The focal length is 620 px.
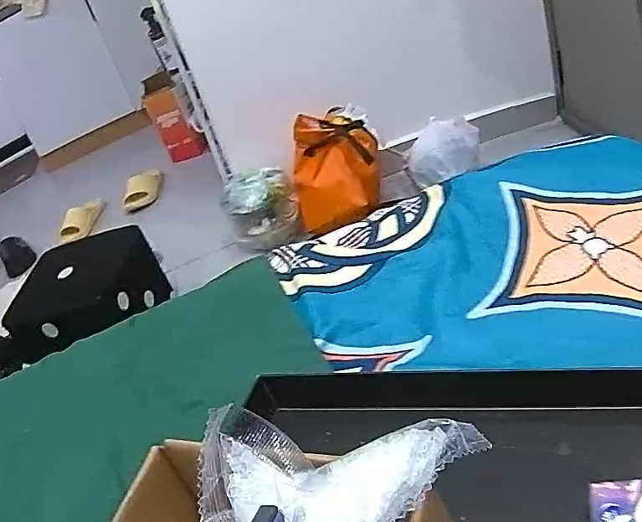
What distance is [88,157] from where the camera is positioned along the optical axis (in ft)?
8.223

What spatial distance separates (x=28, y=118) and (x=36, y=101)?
0.084 metres

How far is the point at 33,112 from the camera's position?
2438 mm

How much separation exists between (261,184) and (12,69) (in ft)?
5.246

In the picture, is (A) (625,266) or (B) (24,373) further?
(B) (24,373)

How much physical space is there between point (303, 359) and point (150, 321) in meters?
0.191

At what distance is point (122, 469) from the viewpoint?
45.2 cm

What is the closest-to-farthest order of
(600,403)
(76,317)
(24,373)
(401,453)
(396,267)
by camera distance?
(401,453) < (600,403) < (396,267) < (24,373) < (76,317)

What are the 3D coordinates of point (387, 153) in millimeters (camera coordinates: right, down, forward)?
(154, -256, 1458)

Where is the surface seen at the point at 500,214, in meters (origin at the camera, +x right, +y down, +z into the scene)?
(0.164, -0.046, 0.559)

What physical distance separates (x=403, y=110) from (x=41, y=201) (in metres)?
1.520

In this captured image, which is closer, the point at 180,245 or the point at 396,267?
the point at 396,267

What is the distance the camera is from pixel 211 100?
1462 millimetres

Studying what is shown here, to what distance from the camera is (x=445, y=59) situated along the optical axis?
59.78 inches

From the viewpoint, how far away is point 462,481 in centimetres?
35.3

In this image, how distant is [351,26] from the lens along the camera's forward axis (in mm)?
1427

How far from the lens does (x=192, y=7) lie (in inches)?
52.49

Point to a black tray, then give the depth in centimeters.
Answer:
(567, 430), 35.5 centimeters
